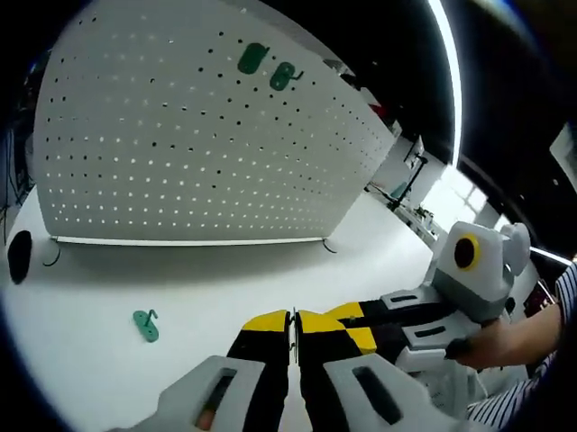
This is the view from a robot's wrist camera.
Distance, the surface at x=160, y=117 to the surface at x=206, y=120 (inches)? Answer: I get 2.4 in.
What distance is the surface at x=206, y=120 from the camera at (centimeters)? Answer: The depth is 19.8 cm.
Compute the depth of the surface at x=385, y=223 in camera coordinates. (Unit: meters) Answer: Around 1.206 m.
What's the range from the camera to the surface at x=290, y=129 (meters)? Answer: I'd estimate 0.270 m.
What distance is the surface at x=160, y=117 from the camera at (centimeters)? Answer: Around 16.1 cm.
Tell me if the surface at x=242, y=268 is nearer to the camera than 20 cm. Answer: Nope.
